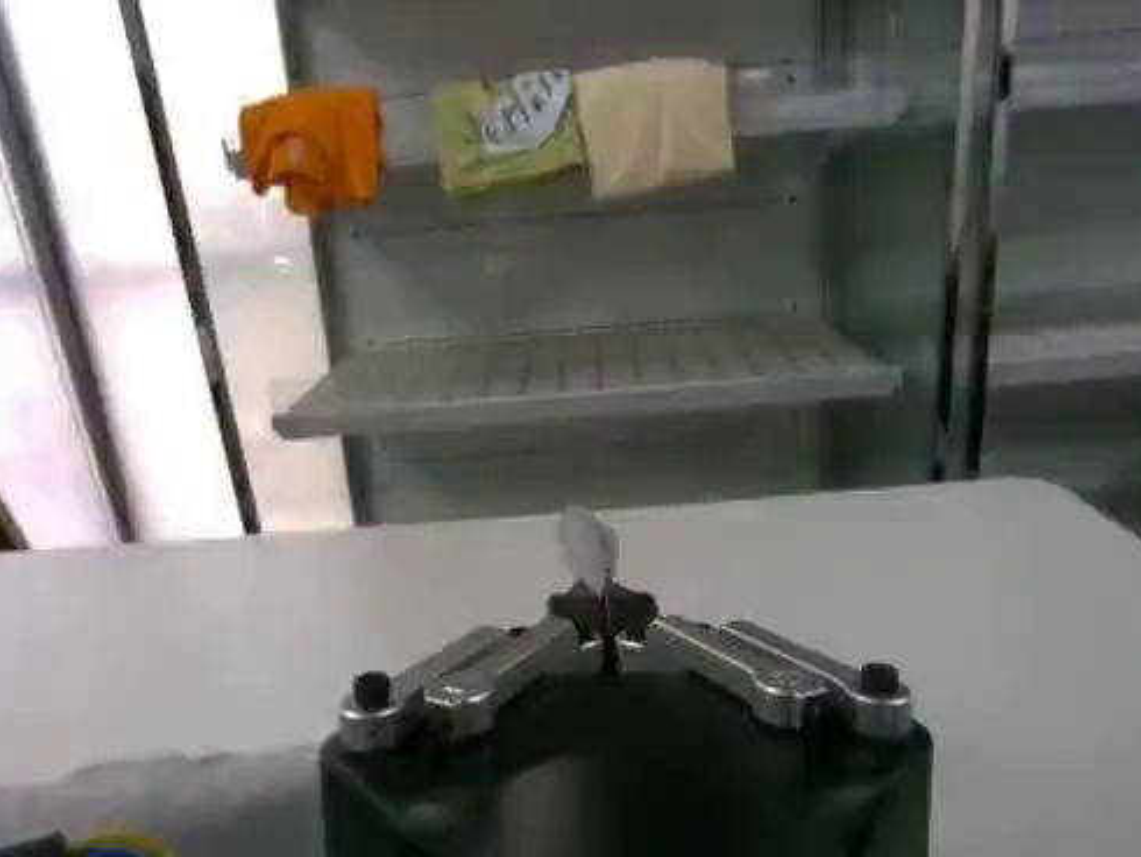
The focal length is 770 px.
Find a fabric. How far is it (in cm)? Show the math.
Location: (653, 105)
Opposite edges: (585, 137), (727, 112)
Span in the image = √((727 - 585)² + (137 - 112)²) = 144 px
Real span ≈ 18.4 cm
Depth = focal length × real span / span in the image = 770 × 18.4 / 144 = 98.4 cm
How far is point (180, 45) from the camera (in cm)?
150.9
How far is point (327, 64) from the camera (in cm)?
133.4
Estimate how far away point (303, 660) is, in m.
0.424
